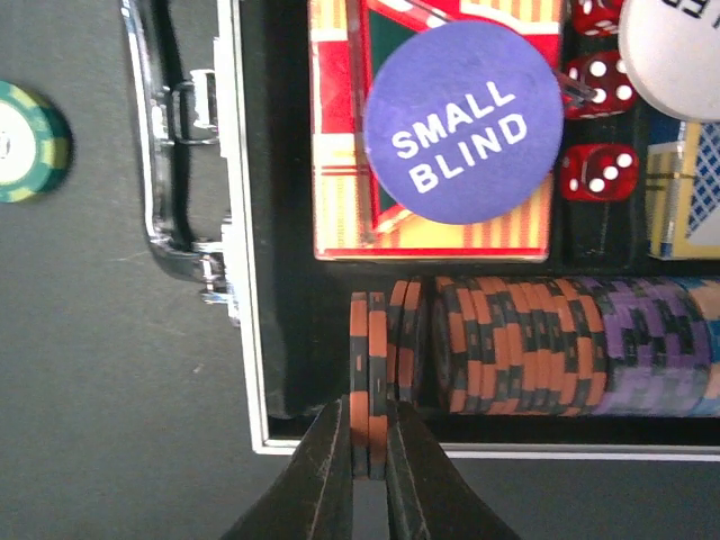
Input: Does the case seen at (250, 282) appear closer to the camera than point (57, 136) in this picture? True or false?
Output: True
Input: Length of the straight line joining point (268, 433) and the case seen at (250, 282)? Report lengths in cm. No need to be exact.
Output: 5 cm
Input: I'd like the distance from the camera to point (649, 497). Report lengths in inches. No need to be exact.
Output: 6 in
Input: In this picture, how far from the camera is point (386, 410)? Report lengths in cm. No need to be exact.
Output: 9 cm
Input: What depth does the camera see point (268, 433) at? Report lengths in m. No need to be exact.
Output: 0.13 m
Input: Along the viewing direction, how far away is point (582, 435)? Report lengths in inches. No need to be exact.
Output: 5 in
